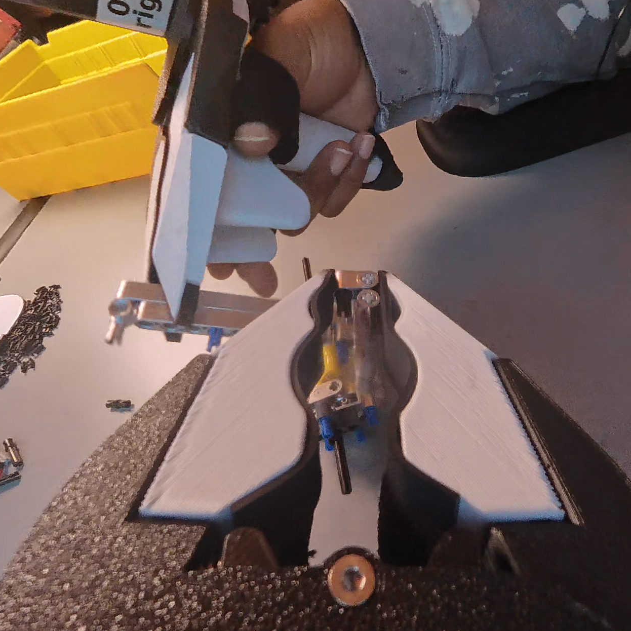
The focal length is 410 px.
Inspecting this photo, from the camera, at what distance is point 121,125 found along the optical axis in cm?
41.3

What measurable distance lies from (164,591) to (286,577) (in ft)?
0.05

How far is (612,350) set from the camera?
0.615 feet

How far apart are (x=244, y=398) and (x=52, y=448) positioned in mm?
248

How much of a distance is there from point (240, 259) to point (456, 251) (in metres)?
0.14

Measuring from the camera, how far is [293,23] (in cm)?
19.1

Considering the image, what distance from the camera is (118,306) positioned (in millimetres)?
148

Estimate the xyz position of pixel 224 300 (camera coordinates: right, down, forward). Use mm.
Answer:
(-34, -5, 163)

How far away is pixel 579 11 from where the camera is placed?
23.6 centimetres

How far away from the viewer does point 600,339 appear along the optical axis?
0.632 ft

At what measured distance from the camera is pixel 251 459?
0.240 ft

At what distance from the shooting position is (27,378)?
0.33 meters

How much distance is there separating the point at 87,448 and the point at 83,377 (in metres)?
0.06

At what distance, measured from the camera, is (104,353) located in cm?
31.4

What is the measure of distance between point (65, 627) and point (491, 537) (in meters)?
0.06

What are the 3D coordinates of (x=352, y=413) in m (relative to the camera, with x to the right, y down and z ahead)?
(0.019, 0.046, 0.188)

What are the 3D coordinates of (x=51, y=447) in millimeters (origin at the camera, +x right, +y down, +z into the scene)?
(-163, 84, 276)

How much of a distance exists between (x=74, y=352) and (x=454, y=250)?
0.940 ft
